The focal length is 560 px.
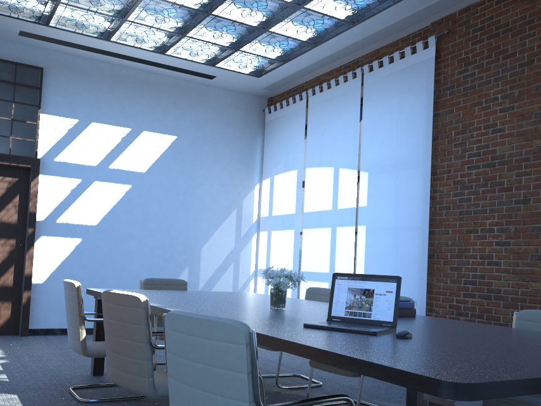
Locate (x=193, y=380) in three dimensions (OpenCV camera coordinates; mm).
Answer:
(-280, 641, 1992)

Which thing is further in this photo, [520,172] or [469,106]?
[469,106]

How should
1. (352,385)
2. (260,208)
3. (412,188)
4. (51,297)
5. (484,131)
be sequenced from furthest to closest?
(260,208) > (51,297) > (412,188) > (484,131) > (352,385)

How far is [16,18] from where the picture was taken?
704 cm

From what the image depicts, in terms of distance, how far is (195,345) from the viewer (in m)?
1.97

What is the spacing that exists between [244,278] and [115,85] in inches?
143

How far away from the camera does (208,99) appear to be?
30.3ft

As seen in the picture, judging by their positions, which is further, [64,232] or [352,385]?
[64,232]

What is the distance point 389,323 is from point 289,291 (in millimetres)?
5691

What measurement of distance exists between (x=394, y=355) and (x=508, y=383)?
449mm

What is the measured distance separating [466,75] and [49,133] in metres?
5.51

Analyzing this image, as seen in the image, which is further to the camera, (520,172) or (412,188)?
(412,188)

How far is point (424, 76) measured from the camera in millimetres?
6533

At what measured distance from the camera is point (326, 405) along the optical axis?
14.6 ft

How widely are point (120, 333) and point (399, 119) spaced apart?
470 cm

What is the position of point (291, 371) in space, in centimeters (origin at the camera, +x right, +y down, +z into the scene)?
(22, 180, 592)

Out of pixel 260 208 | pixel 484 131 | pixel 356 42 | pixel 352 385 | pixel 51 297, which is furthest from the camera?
pixel 260 208

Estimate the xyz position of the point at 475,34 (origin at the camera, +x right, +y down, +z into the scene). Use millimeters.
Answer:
(2155, -1760, 6064)

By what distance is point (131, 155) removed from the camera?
335 inches

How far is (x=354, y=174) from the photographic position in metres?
7.42

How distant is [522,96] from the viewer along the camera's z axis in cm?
548

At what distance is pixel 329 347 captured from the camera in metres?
2.11

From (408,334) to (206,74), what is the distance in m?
7.85
